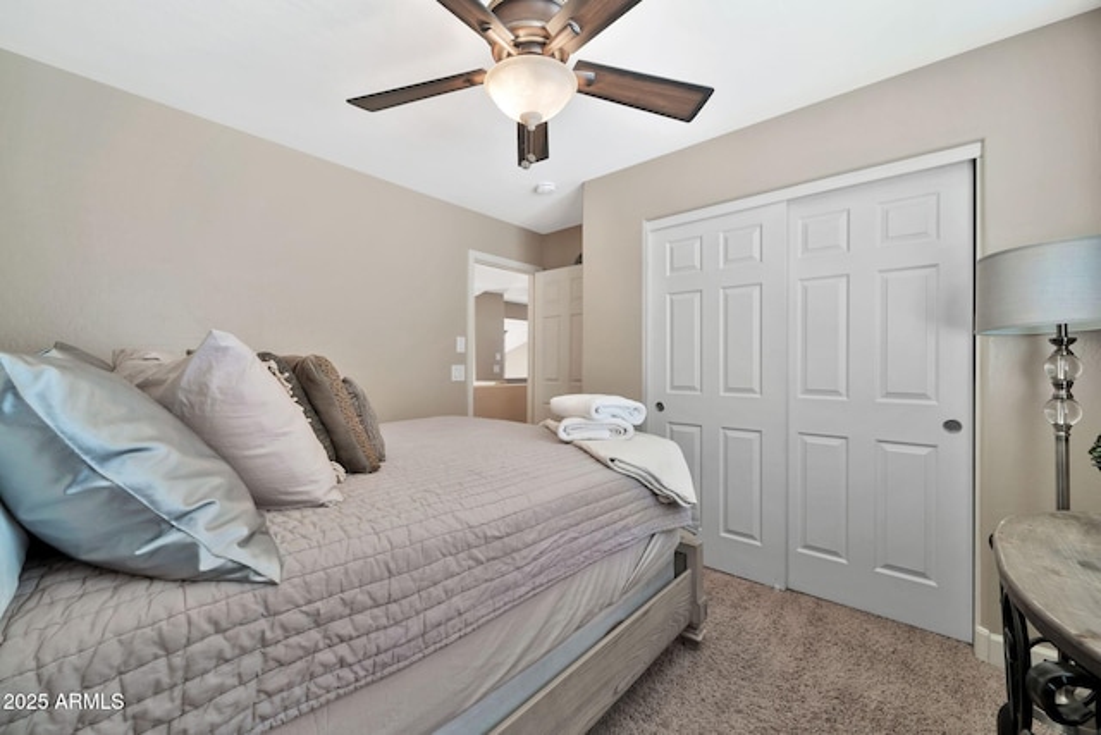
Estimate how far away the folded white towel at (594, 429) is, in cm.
177.2
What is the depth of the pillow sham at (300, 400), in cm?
129.8
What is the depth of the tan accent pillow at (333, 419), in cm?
130.8
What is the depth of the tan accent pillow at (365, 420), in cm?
150.6
